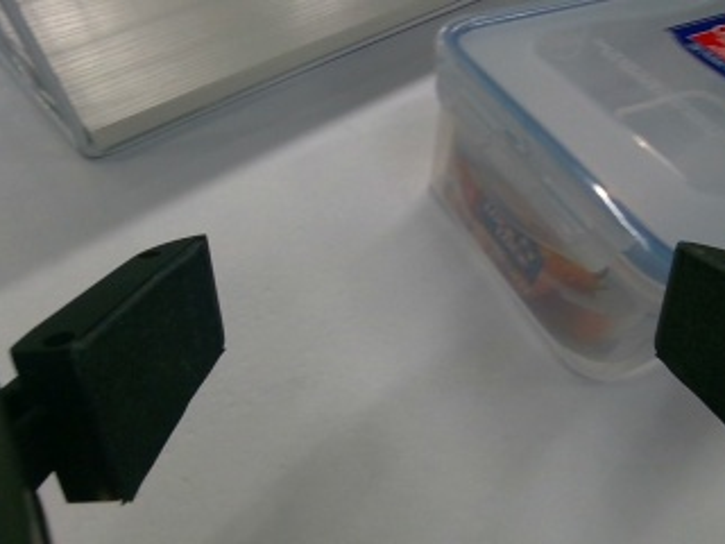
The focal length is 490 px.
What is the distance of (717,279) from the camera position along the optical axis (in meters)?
0.077

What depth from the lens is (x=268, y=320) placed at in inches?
6.82

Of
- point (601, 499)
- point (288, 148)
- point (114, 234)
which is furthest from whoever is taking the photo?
point (288, 148)

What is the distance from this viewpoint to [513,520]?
0.135 meters

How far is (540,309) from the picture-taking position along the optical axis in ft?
0.565

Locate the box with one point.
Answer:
(649, 171)

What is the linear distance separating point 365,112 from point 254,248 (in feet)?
0.319

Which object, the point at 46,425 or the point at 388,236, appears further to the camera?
the point at 388,236

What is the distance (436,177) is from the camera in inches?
8.14

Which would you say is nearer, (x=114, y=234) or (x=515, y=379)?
(x=515, y=379)

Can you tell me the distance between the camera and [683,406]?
0.154 meters

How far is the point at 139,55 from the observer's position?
24.2 cm

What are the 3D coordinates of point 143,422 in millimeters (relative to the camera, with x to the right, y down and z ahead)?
(-33, 23, 76)

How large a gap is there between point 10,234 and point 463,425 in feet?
0.588

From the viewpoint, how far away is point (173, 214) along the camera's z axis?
201 millimetres

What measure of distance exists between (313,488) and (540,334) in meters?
0.091

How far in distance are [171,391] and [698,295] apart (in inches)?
3.61

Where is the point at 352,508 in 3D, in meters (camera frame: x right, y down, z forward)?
(-0.003, 0.066, 0.137)
